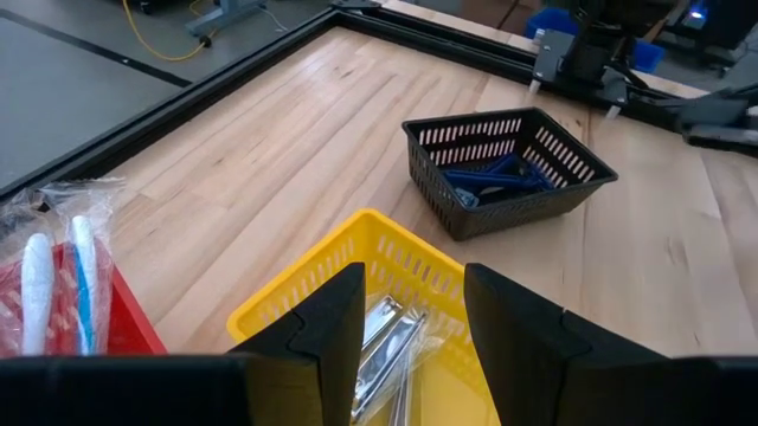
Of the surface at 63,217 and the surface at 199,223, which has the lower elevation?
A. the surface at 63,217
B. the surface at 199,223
B
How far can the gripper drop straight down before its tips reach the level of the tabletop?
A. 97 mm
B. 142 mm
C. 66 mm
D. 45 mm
B
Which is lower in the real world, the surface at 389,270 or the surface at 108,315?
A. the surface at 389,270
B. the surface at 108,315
A
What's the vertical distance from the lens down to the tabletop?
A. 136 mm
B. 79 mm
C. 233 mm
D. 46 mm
C
